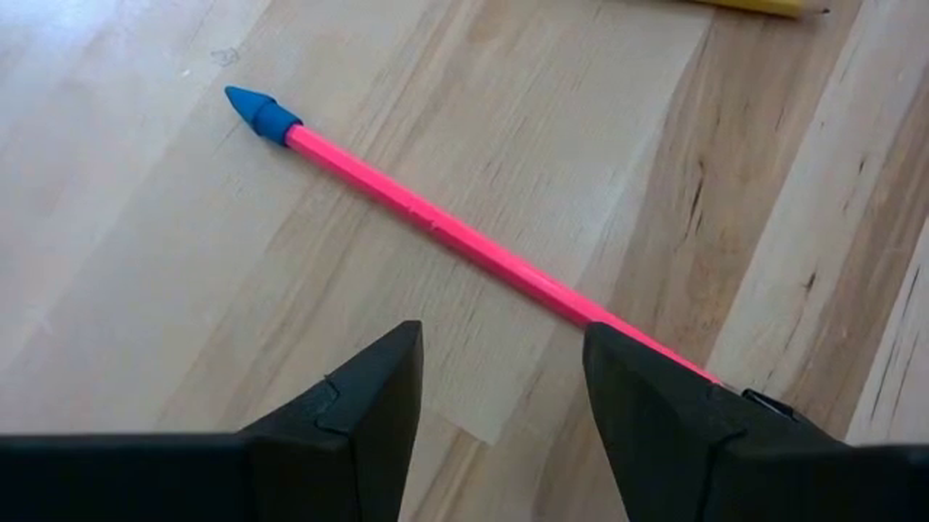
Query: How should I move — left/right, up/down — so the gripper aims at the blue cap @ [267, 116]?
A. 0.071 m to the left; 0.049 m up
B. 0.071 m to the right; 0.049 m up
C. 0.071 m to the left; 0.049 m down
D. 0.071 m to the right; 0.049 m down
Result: A
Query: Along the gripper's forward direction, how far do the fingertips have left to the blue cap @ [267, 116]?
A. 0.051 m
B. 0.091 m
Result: A
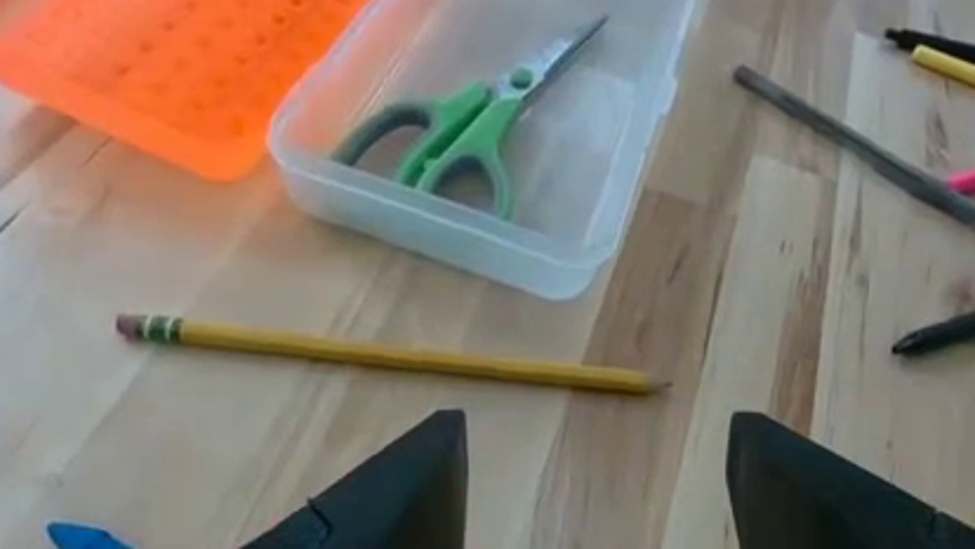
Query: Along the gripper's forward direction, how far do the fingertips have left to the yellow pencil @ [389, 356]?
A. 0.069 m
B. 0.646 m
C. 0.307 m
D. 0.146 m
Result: D
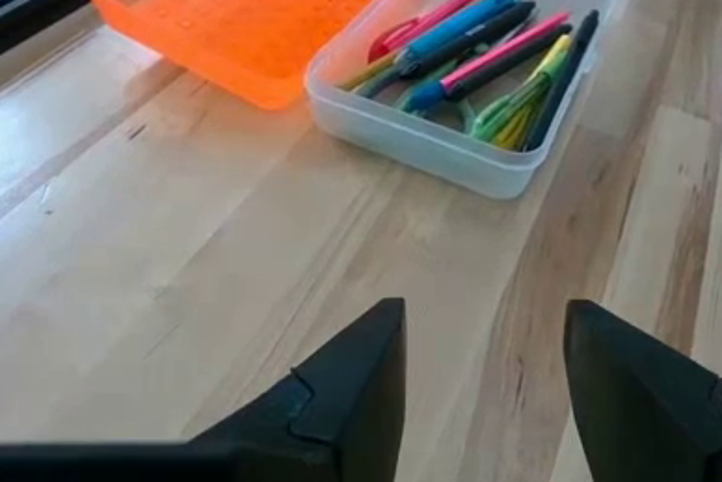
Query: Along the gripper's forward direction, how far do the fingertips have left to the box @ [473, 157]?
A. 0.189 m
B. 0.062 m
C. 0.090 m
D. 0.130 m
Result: A
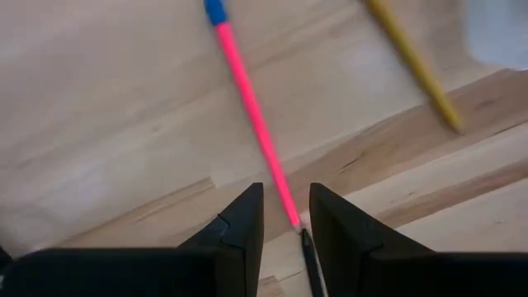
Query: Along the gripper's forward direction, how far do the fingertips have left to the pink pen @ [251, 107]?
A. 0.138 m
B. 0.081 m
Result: B
